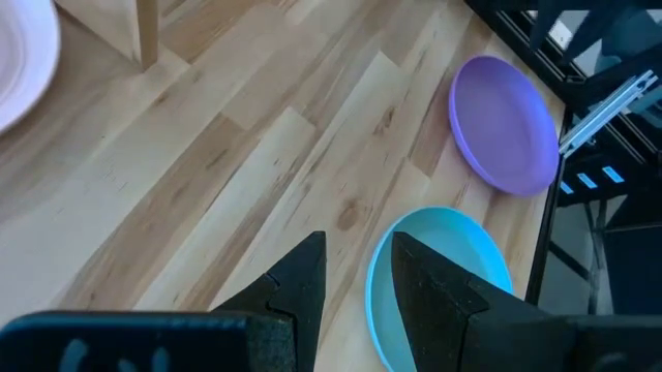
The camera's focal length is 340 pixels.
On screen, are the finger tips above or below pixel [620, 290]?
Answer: In the camera image, the finger tips are above pixel [620, 290].
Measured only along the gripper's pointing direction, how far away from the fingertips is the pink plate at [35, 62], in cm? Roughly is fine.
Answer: The pink plate at [35, 62] is 15 cm ahead.
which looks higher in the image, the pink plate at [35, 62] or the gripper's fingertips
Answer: The pink plate at [35, 62] is higher in the image.
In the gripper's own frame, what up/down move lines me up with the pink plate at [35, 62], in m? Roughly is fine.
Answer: Move 0.06 m up.
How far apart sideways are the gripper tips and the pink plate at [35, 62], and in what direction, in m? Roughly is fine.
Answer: 0.22 m to the left, more or less.
